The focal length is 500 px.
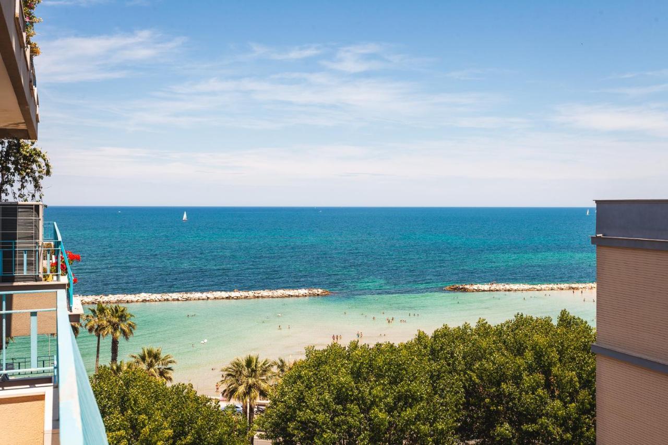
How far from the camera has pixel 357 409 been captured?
2056cm

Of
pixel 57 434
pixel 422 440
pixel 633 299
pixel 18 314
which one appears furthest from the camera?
pixel 422 440

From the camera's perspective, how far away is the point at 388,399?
822 inches

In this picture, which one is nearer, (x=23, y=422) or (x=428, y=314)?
(x=23, y=422)

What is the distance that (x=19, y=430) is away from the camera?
20.7ft

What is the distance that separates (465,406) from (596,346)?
935 centimetres

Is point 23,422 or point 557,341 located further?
point 557,341

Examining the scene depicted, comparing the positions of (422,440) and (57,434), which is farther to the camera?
(422,440)

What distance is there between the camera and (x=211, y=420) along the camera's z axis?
20.7m

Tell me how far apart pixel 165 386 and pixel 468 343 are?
15508 millimetres

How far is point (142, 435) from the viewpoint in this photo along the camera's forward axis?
742 inches

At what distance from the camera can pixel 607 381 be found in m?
15.8

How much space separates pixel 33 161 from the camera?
93.4ft

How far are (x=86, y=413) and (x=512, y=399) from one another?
69.9 ft

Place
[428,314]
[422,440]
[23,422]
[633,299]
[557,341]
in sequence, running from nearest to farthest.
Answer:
[23,422], [633,299], [422,440], [557,341], [428,314]

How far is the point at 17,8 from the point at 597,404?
18367 mm

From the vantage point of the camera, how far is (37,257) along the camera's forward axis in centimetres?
1285

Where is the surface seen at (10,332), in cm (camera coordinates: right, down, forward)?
(-713, 243, 1107)

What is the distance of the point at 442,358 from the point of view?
2602 cm

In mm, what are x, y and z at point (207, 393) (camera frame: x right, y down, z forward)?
(-10702, 14490, 42594)

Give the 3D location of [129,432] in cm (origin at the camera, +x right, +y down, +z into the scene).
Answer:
(-788, 811, 1934)

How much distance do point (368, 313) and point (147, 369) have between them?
141 ft

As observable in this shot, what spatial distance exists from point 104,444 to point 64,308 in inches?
99.3
